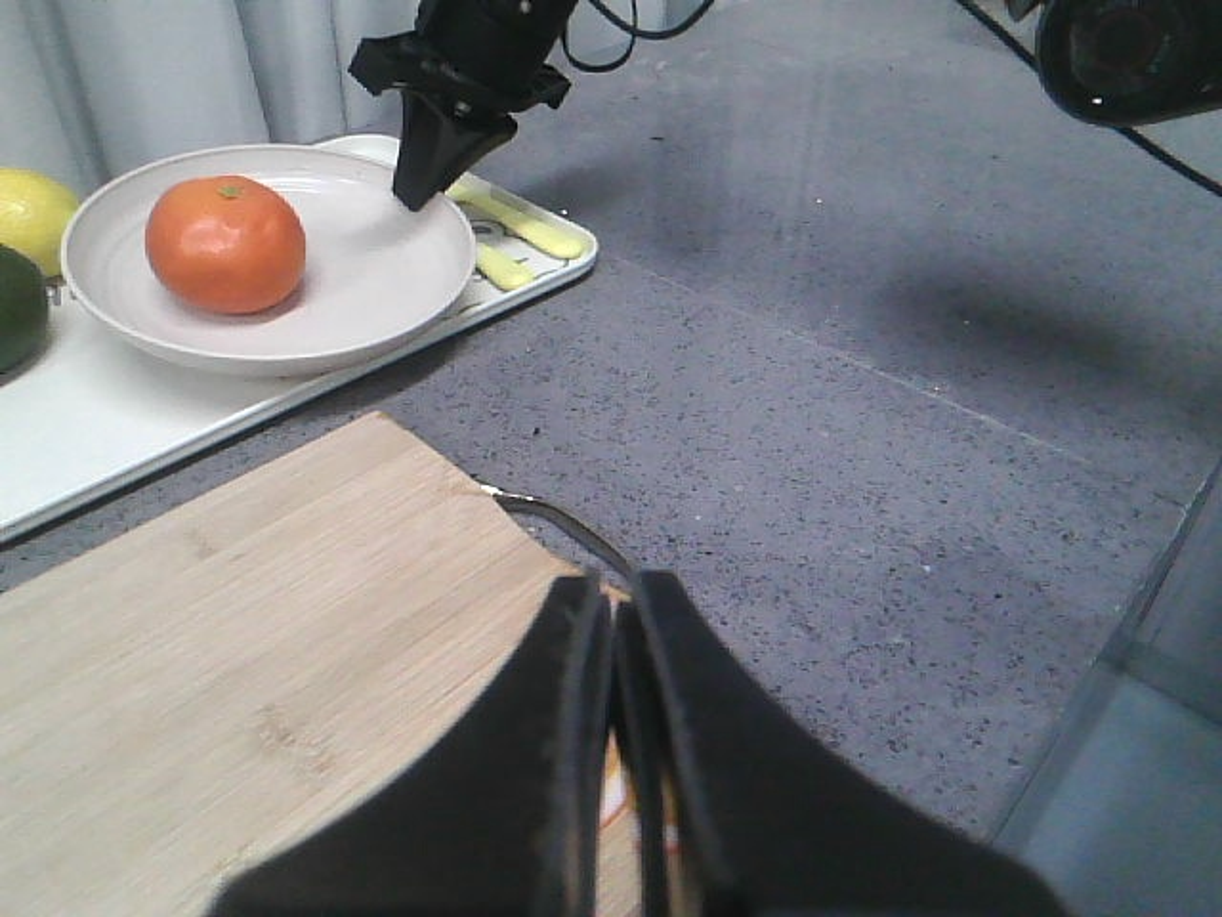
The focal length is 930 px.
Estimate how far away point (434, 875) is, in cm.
5.9
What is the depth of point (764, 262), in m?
0.579
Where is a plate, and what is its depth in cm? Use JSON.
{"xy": [388, 268], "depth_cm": 54.4}
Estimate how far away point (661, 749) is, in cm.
8.9
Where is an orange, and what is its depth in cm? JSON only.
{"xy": [222, 237], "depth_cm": 46.9}
